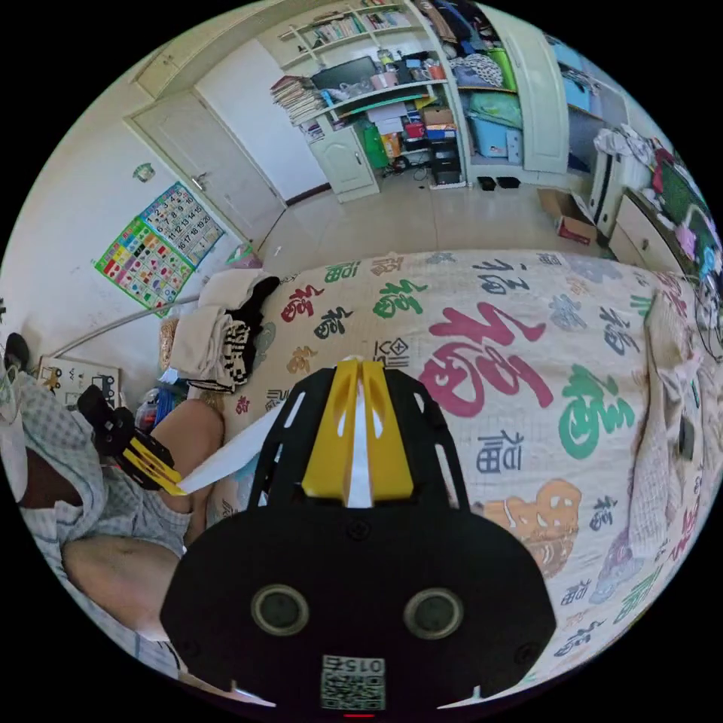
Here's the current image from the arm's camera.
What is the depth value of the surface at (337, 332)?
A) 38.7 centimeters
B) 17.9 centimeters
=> A
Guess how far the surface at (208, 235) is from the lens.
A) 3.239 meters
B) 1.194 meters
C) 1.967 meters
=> B
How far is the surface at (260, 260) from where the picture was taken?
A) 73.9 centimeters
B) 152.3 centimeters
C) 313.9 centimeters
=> B
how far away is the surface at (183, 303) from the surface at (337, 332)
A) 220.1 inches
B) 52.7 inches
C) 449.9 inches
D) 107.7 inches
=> B
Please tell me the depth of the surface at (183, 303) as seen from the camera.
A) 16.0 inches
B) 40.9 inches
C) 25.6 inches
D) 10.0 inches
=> B
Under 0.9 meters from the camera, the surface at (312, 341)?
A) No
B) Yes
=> B
